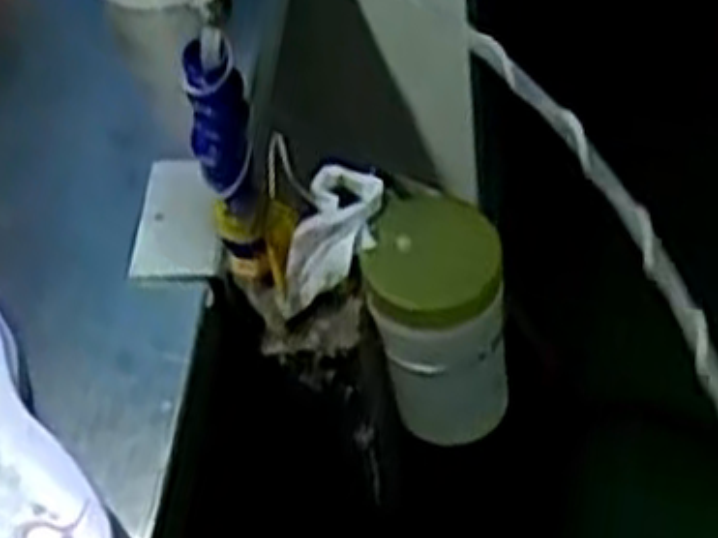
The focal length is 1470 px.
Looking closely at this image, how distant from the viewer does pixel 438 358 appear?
793 mm

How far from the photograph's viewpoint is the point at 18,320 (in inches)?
27.93

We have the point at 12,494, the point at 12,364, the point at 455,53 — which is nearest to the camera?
the point at 12,494

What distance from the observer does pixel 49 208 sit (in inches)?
30.45

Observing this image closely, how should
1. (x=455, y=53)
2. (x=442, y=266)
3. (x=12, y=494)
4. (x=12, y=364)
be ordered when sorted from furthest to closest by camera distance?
1. (x=455, y=53)
2. (x=442, y=266)
3. (x=12, y=364)
4. (x=12, y=494)

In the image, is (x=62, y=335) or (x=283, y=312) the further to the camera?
(x=283, y=312)

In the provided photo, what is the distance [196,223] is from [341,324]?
0.307 ft

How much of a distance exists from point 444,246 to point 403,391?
0.091 m

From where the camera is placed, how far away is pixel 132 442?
0.680 metres

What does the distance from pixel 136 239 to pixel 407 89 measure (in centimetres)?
43.4

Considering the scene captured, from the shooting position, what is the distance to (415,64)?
1126 mm

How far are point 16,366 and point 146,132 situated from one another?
0.176 meters

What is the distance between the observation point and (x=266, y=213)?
0.714 metres

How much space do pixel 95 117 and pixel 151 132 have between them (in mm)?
39

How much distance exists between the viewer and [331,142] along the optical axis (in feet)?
3.644

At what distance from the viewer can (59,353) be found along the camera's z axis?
2.303 feet

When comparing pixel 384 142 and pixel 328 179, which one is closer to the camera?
pixel 328 179

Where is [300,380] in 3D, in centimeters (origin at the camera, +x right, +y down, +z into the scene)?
(-3.1, 6.0, 79.7)

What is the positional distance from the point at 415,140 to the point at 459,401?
377 millimetres

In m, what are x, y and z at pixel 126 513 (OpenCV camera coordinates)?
(-0.102, 0.108, 0.648)

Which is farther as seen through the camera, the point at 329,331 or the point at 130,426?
the point at 329,331

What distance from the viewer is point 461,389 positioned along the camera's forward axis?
821mm

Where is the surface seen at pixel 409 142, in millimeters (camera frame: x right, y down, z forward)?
(39, -98, 1140)
